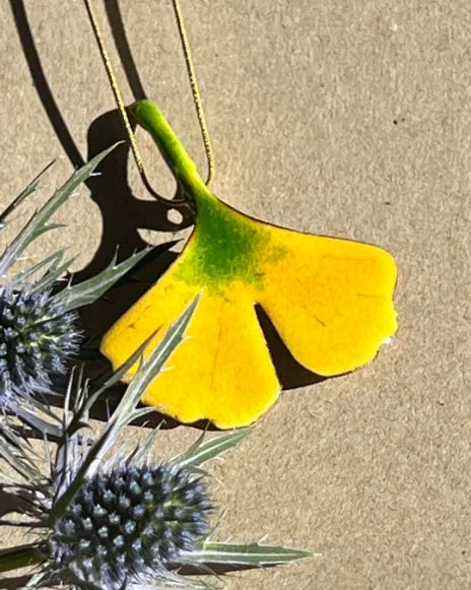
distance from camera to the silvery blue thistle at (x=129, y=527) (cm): 18
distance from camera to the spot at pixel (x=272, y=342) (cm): 20
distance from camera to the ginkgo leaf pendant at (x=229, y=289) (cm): 20
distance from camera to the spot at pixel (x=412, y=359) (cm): 21
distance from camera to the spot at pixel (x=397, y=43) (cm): 21
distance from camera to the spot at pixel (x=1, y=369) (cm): 19
